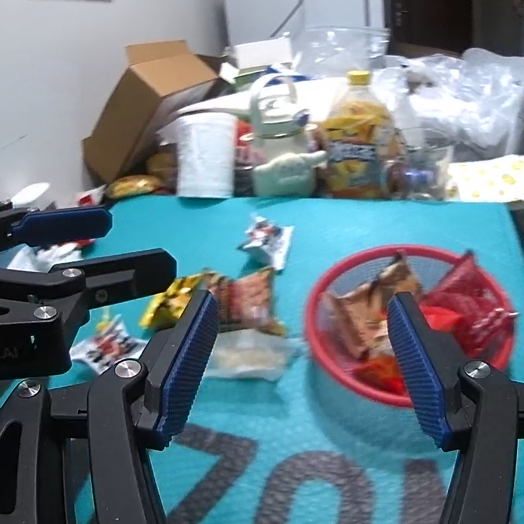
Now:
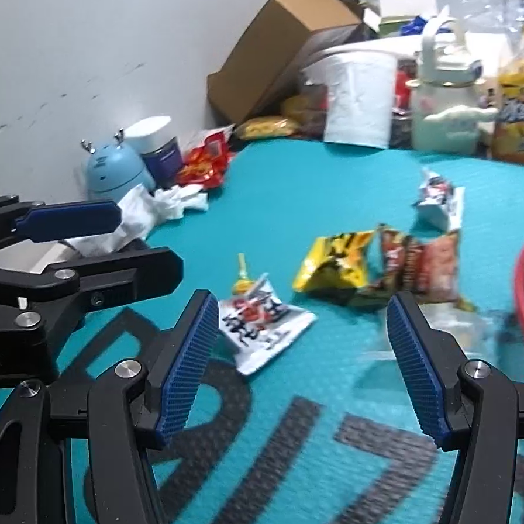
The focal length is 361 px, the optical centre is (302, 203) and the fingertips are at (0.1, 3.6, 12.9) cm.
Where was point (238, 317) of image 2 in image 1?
[98, 351]
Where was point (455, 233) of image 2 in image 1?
[268, 270]
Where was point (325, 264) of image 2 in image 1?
[161, 304]
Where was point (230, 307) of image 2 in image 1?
[91, 343]
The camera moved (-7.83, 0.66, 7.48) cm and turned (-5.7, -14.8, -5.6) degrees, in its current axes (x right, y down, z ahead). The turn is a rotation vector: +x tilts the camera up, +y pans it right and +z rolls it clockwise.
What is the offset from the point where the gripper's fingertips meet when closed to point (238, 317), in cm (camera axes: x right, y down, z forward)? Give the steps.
Same point in image 1: (98, 351)
Lens distortion: too large to triangulate
Depth ≈ 26.5 cm
Right of the camera ≈ -4.9 cm
Down from the camera ≈ 8.8 cm
From the fingertips = (right, down, depth) − fingertips = (-4.9, 8.8, 26.5) − (0.1, 3.6, 12.9) = (-5.0, 5.2, 13.6) cm
Would closing now pinch that exact spot? no
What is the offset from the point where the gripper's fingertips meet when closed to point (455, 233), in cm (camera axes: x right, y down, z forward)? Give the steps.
Same point in image 1: (268, 270)
Lens distortion: too large to triangulate
Depth ≈ 29.7 cm
Right of the camera ≈ 13.4 cm
Down from the camera ≈ 2.6 cm
From the fingertips = (right, down, depth) − fingertips = (13.4, 2.6, 29.7) − (0.1, 3.6, 12.9) = (13.3, -1.0, 16.8) cm
Would closing now pinch that exact spot? no
